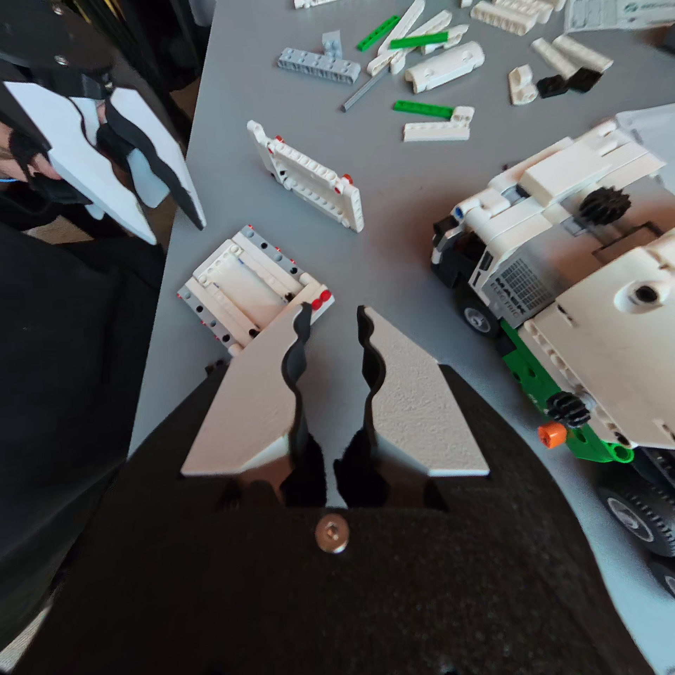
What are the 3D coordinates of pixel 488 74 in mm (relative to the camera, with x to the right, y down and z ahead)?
(124, -217, 233)

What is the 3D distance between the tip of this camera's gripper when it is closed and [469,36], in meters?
0.293

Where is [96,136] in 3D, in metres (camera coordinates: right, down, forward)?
(-0.178, -0.149, 0.210)

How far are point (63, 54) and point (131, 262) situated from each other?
213 millimetres

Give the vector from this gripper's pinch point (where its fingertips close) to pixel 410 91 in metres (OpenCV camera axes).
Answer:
(0.064, -0.196, 0.091)

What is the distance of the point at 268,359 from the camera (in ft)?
0.319

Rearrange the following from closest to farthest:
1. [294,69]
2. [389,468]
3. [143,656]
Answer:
[143,656] → [389,468] → [294,69]

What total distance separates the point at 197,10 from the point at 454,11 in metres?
0.871

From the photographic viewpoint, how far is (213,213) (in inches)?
9.57

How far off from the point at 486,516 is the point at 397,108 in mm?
290

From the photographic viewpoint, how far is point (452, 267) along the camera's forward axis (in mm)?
158

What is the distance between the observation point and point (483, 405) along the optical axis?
0.260 feet

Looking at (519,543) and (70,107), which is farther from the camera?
(70,107)

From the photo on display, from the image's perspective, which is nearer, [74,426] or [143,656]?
[143,656]

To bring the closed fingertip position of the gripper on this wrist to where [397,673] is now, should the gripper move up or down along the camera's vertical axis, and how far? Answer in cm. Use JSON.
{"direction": "down", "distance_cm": 5.8}

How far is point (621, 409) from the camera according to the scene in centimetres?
9.6

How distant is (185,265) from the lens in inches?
9.15

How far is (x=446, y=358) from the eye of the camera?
17.5 centimetres

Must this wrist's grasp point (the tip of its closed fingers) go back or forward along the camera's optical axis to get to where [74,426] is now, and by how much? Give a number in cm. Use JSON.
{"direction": "forward", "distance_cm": 8.1}

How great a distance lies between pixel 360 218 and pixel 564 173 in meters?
0.117

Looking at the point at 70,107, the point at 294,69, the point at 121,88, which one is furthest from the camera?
the point at 294,69

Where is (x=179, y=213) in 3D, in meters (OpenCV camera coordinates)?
(-0.139, -0.109, 0.250)

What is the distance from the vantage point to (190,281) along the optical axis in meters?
0.206

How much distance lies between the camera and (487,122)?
0.220m

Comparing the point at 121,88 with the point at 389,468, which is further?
the point at 121,88

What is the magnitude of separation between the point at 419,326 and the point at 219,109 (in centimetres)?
29.3

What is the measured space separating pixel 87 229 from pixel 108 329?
278mm
